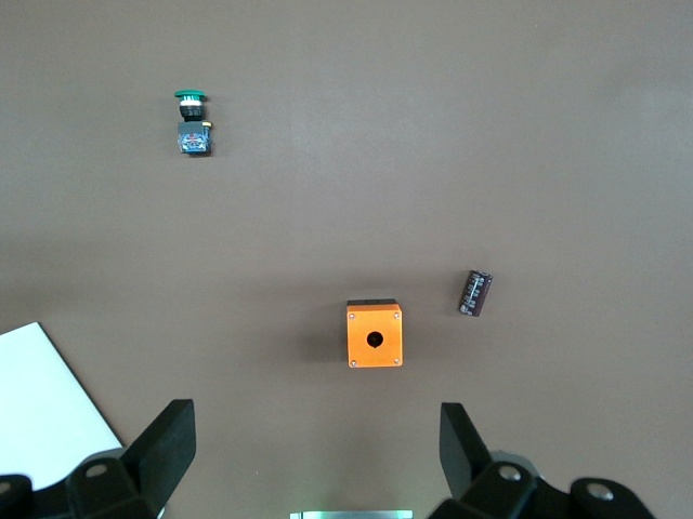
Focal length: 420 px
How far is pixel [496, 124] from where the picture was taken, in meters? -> Close to 0.568 m.
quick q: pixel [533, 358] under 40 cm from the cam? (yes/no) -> No
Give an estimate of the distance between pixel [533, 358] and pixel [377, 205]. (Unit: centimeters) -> Just about 32.6 cm.
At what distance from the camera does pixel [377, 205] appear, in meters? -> That's 0.586 m.
